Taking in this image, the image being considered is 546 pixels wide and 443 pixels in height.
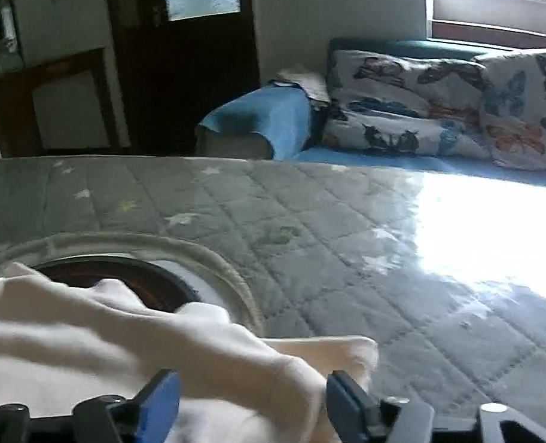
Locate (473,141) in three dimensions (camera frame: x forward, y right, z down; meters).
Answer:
(1.437, 0.709, -0.298)

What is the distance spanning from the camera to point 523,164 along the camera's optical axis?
1.36 metres

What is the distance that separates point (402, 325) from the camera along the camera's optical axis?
24.3 centimetres

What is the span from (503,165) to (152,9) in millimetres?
2079

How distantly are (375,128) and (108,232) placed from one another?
1.28 metres

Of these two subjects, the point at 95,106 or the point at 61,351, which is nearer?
the point at 61,351

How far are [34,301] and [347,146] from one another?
1.38 meters

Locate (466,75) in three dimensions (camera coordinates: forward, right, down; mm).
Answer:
(1481, 718, -560)

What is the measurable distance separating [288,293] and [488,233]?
0.18m

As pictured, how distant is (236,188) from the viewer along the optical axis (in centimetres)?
44.5

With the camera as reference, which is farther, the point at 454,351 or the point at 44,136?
the point at 44,136

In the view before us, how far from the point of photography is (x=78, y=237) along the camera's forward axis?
0.37 m

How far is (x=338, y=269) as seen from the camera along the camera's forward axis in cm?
30.0

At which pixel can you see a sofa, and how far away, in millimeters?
(252, 121), 1277 millimeters

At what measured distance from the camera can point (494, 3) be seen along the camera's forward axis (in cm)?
194.2

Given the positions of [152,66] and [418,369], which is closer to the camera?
[418,369]

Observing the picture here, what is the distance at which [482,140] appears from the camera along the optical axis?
1441 mm

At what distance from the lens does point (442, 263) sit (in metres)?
0.30
